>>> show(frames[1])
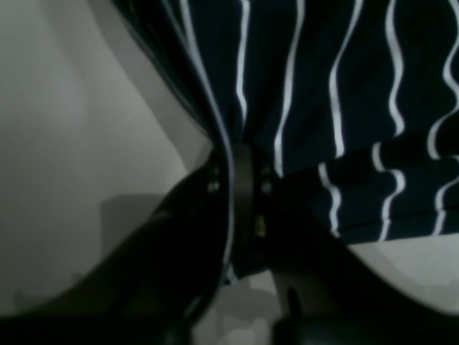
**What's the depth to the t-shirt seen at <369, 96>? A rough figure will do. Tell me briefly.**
About 5 inches from the camera.

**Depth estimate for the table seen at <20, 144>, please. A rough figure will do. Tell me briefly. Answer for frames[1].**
5 inches from the camera.

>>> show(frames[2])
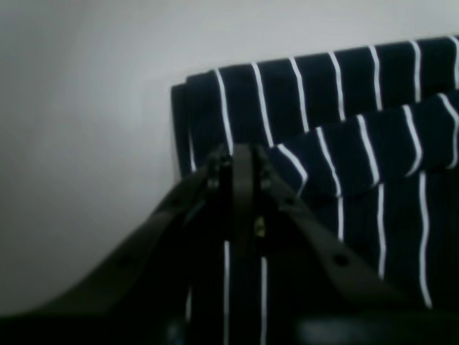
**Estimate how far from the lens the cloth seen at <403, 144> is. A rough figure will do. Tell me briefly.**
Close to 7 inches.

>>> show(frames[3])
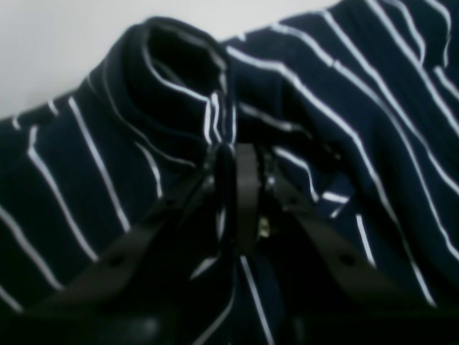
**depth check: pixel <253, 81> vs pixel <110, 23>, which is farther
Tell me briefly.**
Pixel <110, 23> is farther.

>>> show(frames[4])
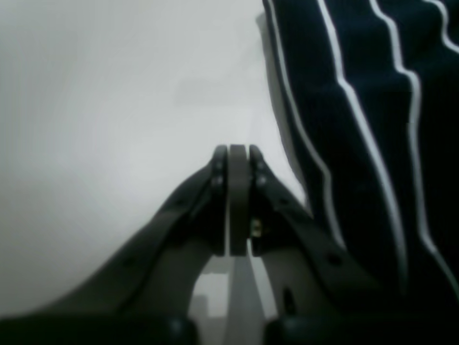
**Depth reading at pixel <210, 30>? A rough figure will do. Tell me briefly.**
7 inches from the camera.

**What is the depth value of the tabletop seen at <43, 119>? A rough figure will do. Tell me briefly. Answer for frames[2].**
I'd estimate 8 inches.

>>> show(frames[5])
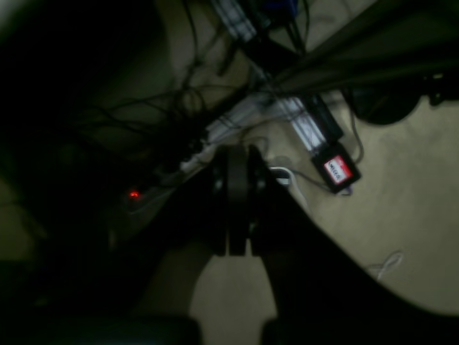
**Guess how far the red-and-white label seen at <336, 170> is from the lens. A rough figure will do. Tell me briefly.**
The depth is 28 inches.

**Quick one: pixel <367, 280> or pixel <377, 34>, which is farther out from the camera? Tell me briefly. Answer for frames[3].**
The more distant is pixel <377, 34>.

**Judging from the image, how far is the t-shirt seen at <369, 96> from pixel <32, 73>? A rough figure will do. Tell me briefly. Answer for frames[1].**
I get 6 inches.

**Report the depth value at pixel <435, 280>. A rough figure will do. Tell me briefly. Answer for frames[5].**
I'd estimate 36 inches.

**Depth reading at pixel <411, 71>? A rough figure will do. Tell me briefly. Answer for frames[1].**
Its depth is about 5 inches.

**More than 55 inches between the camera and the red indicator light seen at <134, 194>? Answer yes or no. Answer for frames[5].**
no

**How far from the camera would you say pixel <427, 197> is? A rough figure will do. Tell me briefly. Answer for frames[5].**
Looks like 33 inches.

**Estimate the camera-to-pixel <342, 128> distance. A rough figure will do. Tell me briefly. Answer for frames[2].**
I'd estimate 7 inches.

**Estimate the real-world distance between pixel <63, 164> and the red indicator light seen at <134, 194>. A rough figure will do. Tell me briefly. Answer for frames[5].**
approx 9 inches

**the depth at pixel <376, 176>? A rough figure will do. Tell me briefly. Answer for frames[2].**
7 inches.

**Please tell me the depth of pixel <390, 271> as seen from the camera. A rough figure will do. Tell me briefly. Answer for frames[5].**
I'd estimate 36 inches.

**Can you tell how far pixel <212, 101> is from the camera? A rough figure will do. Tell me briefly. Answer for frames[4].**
Looks like 6 inches.

